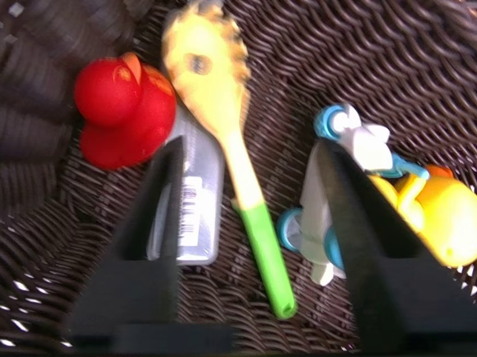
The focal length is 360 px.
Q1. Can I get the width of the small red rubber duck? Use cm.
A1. Approx. 4.0 cm

